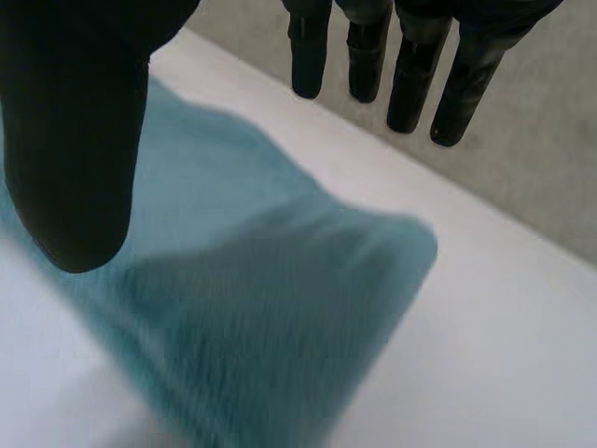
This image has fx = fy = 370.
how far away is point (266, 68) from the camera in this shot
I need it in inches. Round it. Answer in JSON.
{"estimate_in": 29}
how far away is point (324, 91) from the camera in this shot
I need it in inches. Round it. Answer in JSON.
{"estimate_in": 27}
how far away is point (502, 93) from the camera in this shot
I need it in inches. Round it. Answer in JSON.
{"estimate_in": 21}
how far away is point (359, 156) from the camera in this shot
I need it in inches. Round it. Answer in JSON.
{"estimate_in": 21}
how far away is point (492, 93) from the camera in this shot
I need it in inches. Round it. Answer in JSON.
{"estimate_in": 22}
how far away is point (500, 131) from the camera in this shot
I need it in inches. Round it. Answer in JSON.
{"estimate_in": 22}
